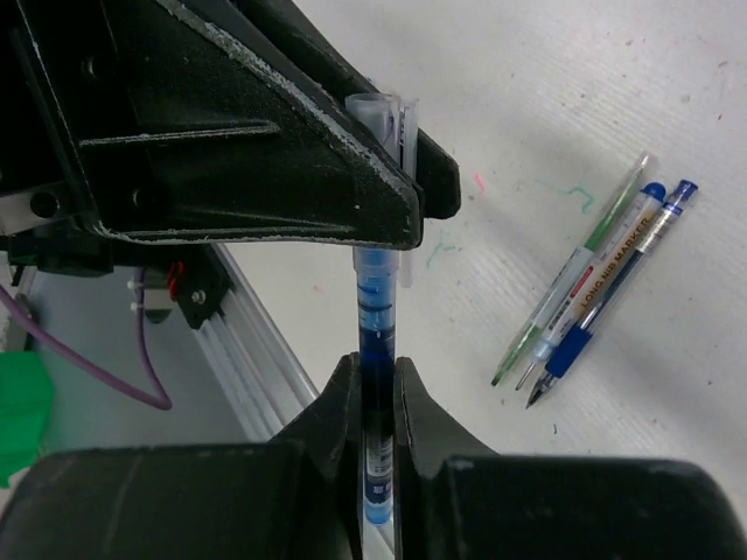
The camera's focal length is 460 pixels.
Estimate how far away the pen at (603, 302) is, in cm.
22.7
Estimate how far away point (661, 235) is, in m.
0.214
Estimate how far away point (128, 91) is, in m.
0.108
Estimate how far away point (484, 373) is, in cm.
27.2
